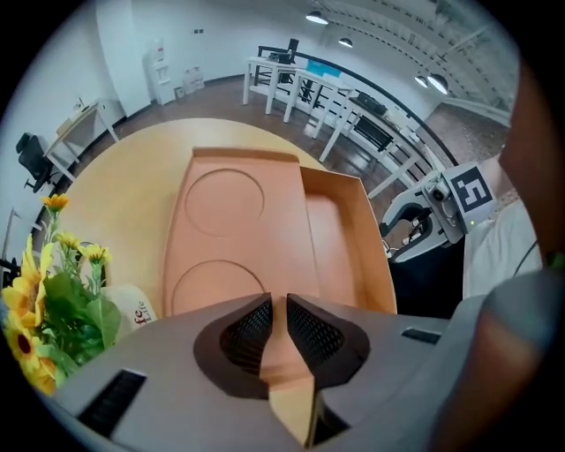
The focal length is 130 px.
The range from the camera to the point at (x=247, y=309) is 81 millimetres.
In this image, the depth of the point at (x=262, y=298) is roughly 100 millimetres.
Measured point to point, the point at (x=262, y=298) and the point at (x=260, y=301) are 4 millimetres apart.
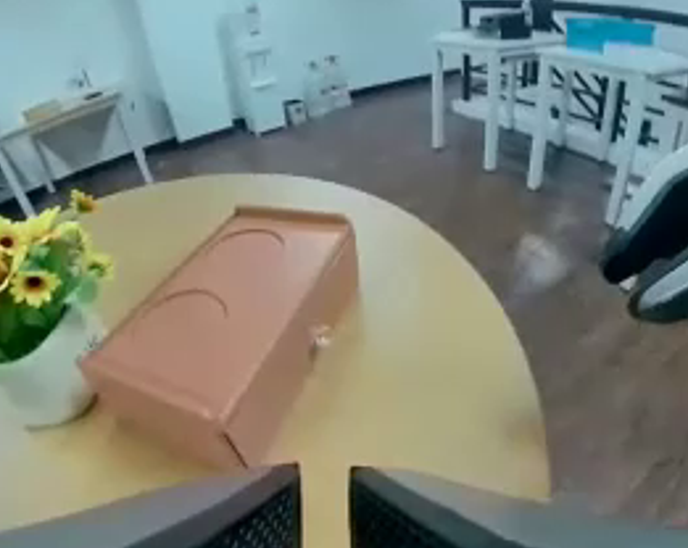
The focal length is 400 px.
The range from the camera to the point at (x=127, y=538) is 68 millimetres.
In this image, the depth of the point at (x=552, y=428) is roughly 969 millimetres.
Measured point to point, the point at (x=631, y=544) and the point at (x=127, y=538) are 100 millimetres apart.
